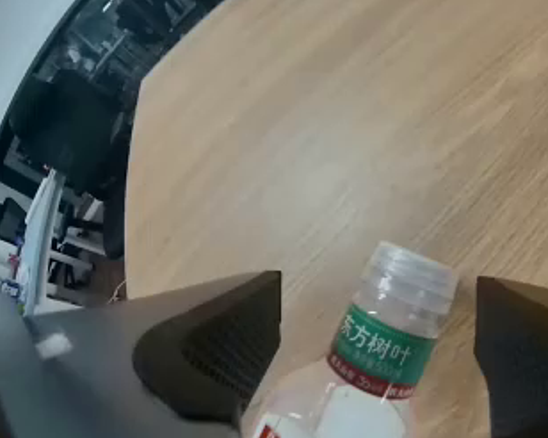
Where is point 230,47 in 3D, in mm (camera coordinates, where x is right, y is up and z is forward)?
(-77, 234, 349)

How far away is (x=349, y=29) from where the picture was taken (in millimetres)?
194

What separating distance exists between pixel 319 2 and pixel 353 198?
0.858 ft

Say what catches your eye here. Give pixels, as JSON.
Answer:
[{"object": "bottle", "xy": [353, 401]}]

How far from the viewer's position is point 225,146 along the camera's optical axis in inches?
9.51

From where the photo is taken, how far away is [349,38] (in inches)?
7.43

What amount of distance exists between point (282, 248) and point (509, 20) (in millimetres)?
211

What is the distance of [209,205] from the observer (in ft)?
0.741

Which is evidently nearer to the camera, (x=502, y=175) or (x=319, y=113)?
(x=502, y=175)

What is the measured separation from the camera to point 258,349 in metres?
0.087

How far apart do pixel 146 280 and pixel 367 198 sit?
22.4cm

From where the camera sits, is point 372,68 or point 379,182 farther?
point 372,68

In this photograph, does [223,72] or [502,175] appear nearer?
[502,175]

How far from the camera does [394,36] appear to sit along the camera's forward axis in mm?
156

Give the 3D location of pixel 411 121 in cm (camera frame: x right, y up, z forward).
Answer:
(7.3, 5.2, 12.7)

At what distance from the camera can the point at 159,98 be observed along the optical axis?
450mm

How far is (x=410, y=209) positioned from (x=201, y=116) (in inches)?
10.17

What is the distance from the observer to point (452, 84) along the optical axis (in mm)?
114
